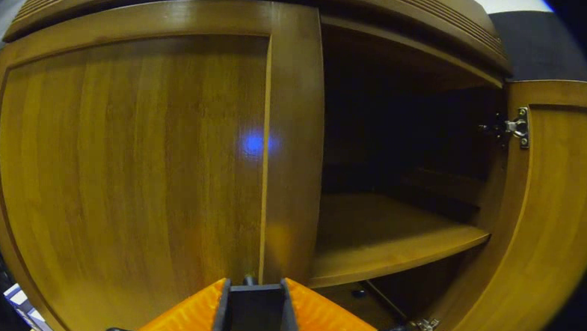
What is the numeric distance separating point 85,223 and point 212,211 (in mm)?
87

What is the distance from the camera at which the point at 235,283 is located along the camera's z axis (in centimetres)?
13.7

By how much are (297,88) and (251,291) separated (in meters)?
0.132

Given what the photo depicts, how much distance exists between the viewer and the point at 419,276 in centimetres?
35.4

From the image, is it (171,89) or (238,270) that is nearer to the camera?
(171,89)

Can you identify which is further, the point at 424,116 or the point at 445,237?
the point at 424,116

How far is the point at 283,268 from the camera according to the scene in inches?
5.60

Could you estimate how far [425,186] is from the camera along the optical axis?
1.137ft

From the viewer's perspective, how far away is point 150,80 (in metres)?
0.106

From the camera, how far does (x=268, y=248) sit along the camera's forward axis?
13.7cm

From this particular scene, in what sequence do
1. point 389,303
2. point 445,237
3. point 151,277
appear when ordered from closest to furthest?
point 151,277
point 445,237
point 389,303

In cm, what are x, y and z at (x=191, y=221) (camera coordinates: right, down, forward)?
(-5.7, 3.6, 12.4)

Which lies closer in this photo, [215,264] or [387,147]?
[215,264]

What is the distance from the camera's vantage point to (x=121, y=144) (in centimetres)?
10.6

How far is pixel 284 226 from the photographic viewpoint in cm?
13.9

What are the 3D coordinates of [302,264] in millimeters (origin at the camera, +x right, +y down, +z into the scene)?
(8, 74, 146)

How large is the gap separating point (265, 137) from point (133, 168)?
7.7 cm

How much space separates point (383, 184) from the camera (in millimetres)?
457

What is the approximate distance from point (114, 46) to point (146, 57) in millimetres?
25

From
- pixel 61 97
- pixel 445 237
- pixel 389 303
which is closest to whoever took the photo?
pixel 61 97

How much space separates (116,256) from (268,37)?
180 millimetres

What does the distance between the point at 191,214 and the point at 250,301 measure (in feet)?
0.219

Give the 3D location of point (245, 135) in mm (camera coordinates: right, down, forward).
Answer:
(-26, -18, 127)
